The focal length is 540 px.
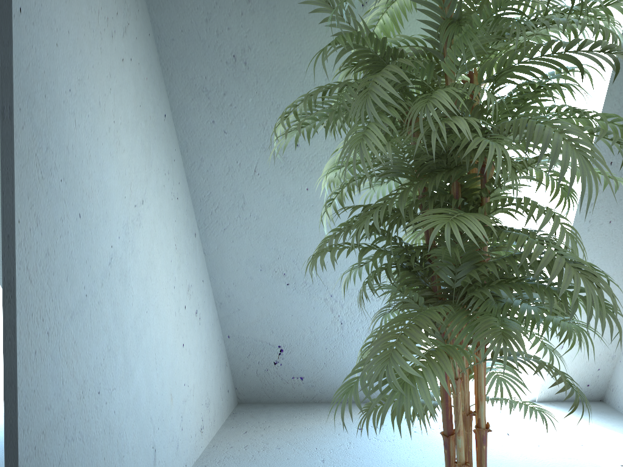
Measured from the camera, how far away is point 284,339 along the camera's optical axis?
3055mm

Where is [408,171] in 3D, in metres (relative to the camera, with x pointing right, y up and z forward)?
(0.26, 0.17, 1.46)

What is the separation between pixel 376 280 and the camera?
154 cm

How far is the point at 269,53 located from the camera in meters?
2.13

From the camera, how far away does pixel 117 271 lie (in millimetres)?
1723

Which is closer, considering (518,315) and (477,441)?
(518,315)

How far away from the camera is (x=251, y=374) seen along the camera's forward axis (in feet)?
10.6

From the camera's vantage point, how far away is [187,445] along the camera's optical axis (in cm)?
238

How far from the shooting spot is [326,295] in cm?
285

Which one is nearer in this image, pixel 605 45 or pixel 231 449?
pixel 605 45

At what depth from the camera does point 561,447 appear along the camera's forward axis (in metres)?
2.53

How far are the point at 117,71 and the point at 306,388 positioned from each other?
221cm

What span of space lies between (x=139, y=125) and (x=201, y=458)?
1.56 meters

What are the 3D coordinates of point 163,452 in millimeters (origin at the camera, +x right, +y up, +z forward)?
(-571, -842, 2078)

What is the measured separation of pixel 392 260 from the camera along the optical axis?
1.42 meters

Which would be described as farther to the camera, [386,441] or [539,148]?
[386,441]

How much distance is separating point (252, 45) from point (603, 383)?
273cm

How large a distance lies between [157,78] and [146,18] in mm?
222

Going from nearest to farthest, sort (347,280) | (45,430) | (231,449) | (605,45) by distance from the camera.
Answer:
(605,45)
(45,430)
(347,280)
(231,449)

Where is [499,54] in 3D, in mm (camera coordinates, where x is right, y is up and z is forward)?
(544, 518, 1559)

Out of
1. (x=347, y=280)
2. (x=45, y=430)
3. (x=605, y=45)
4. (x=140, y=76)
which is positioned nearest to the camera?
(x=605, y=45)

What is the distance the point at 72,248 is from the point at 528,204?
1.17m

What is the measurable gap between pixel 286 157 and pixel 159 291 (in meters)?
0.80
